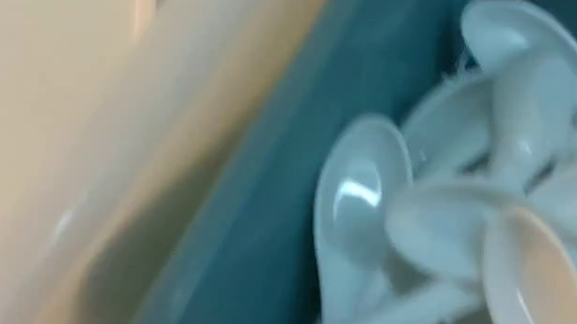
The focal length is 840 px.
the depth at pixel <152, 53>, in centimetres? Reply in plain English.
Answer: Relative to the camera, pixel <152, 53> sits at a depth of 25.2cm.
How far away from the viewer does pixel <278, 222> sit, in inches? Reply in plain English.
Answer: From where the picture was taken, pixel <278, 222> is about 12.1in away.
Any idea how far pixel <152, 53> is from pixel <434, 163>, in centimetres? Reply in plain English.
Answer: Straight-line distance, pixel <152, 53> to pixel <434, 163>: 12.9cm.
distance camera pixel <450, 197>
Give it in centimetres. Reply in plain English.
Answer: Pixel <450, 197> lies at roughly 31.1cm from the camera.
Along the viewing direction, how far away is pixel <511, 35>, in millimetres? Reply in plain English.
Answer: The range from the camera to pixel <511, 35> is 357mm.
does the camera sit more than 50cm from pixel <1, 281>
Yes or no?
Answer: no
